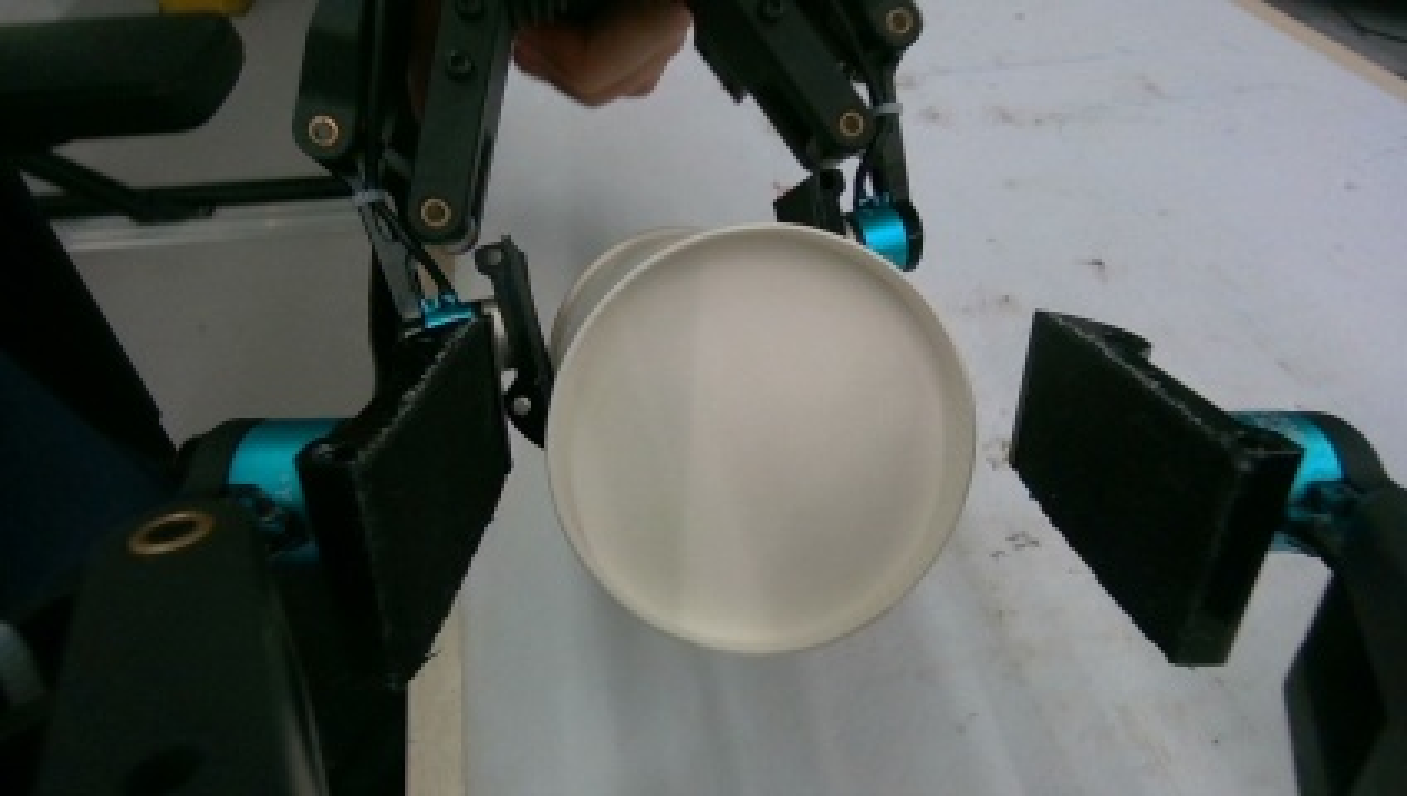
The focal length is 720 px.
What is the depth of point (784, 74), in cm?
13.5
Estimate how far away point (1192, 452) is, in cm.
6.9
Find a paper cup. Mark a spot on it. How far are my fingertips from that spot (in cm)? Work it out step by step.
Where the fingertips would meet: pixel (759, 439), depth ≈ 11.2 cm
Paper cup: pixel (804, 545), depth ≈ 9.5 cm
Forward = object depth − fingertip depth = 9.5 − 11.2 = -1.7 cm
Right of the fingertips ≈ 0.5 cm
Down from the fingertips ≈ 1.3 cm
Straight-line distance = √(forward² + right² + down²) = √((-1.7)² + 0.5² + 1.3²) = 2.2 cm
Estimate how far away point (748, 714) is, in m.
0.181
